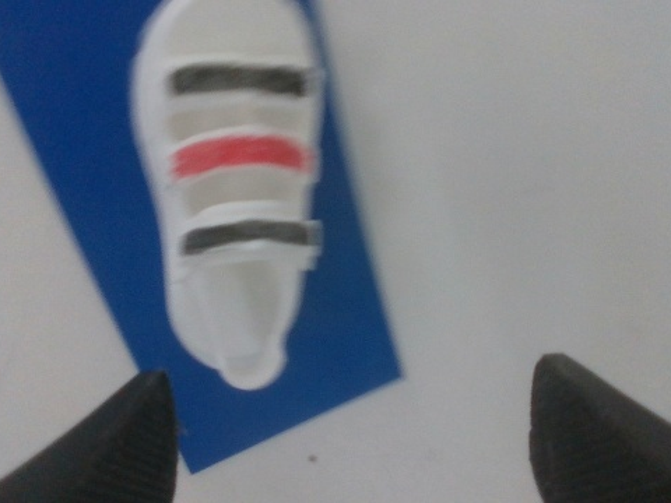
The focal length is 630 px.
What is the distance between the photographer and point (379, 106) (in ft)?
0.807

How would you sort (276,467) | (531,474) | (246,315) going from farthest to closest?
(531,474), (276,467), (246,315)

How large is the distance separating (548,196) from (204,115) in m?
0.168

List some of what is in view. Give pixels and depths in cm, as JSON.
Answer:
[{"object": "mat", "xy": [62, 126], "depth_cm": 21.1}, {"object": "shoe", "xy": [238, 176], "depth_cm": 20.0}]

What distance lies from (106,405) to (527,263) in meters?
0.236

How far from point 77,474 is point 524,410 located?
0.940 ft

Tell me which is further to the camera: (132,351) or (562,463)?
(132,351)

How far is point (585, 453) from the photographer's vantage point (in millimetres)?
99

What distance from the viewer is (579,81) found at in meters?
0.276

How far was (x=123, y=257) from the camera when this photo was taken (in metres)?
0.232

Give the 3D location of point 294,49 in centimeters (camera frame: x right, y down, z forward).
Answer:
(-1.3, -6.6, 20.6)

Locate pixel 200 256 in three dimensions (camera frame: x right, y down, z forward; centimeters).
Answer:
(-4.3, 0.2, 20.0)

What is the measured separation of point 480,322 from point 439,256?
44mm

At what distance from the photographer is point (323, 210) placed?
0.253 metres

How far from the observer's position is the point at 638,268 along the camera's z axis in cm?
32.6

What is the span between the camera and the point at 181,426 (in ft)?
0.869

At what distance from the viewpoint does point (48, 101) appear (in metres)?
0.207

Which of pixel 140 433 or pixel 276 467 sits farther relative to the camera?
pixel 276 467
